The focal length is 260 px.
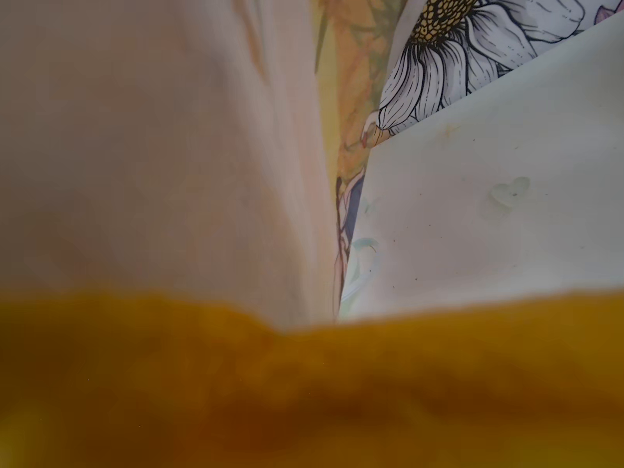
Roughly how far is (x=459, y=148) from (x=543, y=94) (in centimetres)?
9.1

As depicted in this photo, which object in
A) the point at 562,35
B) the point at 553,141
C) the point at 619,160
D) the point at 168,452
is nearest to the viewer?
the point at 168,452

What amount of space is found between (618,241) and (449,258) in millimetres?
124

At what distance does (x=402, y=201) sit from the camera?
37.3 centimetres

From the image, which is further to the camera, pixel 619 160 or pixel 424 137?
pixel 424 137

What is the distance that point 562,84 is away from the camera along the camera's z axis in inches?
11.15

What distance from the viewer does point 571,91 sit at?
0.27m

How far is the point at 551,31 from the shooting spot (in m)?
0.30

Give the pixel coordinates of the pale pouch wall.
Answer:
(110, 162)

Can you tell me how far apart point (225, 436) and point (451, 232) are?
294 millimetres

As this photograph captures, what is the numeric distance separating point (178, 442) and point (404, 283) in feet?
0.94

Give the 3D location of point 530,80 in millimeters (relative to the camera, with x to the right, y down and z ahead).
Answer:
(259, -169, 311)

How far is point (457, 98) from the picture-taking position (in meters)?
0.39

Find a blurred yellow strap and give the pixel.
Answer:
(314, 385)

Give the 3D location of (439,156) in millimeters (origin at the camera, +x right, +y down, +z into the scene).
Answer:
(176, -98, 361)

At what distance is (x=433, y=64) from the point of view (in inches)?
14.06

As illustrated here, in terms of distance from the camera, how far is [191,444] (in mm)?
66

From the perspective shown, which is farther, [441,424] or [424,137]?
[424,137]

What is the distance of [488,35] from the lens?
318 mm
